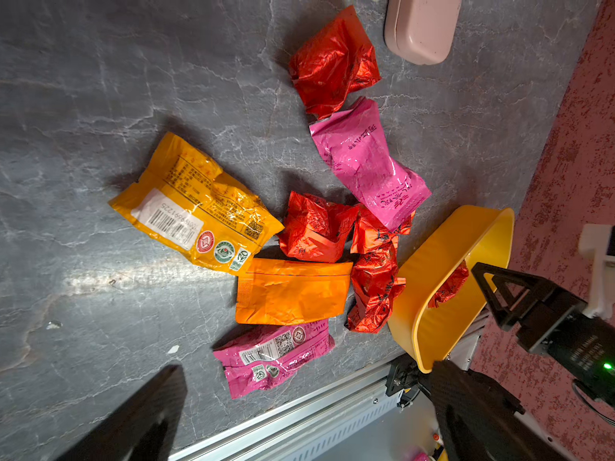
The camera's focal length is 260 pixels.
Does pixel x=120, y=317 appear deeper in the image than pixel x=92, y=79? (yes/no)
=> Yes
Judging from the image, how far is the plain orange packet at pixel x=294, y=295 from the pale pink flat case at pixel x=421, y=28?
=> Roughly 24.5 cm
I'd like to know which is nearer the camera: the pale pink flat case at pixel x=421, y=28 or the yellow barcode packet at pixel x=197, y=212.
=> The yellow barcode packet
